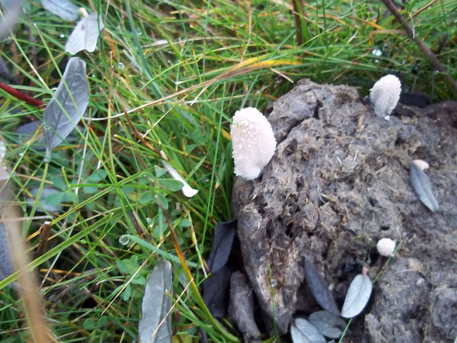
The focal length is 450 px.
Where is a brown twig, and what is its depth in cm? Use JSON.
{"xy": [133, 127], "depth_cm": 13.2}
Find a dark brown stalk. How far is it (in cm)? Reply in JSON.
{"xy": [44, 237], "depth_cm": 13.4}
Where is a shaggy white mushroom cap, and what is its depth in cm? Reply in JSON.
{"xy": [251, 143], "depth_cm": 12.7}
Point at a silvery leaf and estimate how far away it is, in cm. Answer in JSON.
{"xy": [64, 98], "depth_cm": 15.0}
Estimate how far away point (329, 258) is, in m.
0.13
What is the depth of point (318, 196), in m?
0.13
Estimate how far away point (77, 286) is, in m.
0.14
